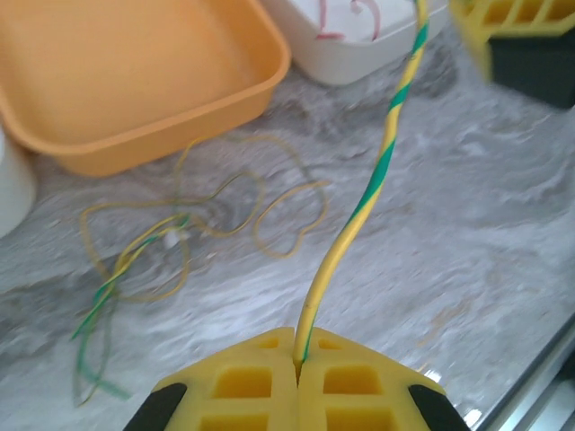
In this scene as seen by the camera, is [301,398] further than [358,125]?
No

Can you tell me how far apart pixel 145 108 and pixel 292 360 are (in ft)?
1.176

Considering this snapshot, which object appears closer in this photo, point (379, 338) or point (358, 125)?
point (379, 338)

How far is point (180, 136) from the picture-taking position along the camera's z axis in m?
0.315

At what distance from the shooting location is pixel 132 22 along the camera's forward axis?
0.404 m

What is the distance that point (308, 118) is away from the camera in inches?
15.87

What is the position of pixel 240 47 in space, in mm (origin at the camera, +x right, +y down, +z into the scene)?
(-59, -194, 402)

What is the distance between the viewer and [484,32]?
13.8 centimetres

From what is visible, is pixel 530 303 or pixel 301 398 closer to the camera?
pixel 301 398

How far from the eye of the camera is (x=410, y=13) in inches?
19.93

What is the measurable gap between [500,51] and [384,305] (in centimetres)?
24.9

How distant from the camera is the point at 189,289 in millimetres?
308

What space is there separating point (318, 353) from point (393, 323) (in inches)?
10.94

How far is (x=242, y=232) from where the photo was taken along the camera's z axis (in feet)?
1.103

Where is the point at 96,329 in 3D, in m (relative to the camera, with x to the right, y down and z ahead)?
(-0.158, 0.092, 0.282)

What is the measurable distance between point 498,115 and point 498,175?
97 millimetres

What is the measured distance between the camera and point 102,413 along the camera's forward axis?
26.1 centimetres

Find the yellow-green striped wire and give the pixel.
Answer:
(377, 171)
